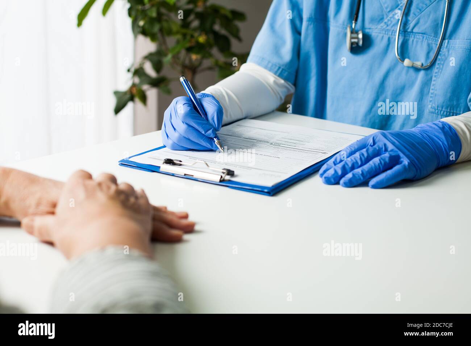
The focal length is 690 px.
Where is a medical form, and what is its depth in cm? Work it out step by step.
Pixel: (261, 151)
Opposite edges: (131, 160), (361, 136)
Apparent span = sqrt((361 - 131)**2 + (160 - 136)**2) = 231 px
Real span ~ 33.6 cm
Distance = focal length * real span / apparent span = 690 * 33.6 / 231 = 100.4 cm
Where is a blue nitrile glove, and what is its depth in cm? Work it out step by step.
Pixel: (394, 156)
Opposite edges: (319, 174), (460, 140)
Apparent span = sqrt((460 - 319)**2 + (174 - 140)**2) = 145 px
Real span ~ 20.1 cm
Distance = focal length * real span / apparent span = 690 * 20.1 / 145 = 95.6 cm
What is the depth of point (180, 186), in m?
0.895
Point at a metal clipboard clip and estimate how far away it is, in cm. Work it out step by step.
Pixel: (195, 173)
Opposite edges: (161, 165), (232, 175)
Apparent span = sqrt((232 - 161)**2 + (175 - 165)**2) = 72 px
Real span ~ 9.5 cm
Distance = focal length * real span / apparent span = 690 * 9.5 / 72 = 91.0 cm
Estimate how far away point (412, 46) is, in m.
1.231
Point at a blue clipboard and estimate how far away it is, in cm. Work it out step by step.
Pixel: (230, 183)
Opposite edges: (117, 162), (317, 170)
Apparent span = sqrt((317 - 117)**2 + (170 - 162)**2) = 200 px
Real span ~ 25.9 cm
Distance = focal length * real span / apparent span = 690 * 25.9 / 200 = 89.4 cm
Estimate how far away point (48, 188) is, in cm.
80.7
